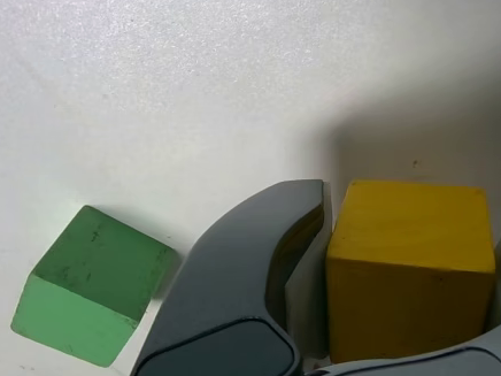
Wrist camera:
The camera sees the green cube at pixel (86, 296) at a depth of 0.16 m.
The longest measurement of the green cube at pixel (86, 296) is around 0.05 m.
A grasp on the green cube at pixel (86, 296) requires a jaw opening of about 0.04 m.
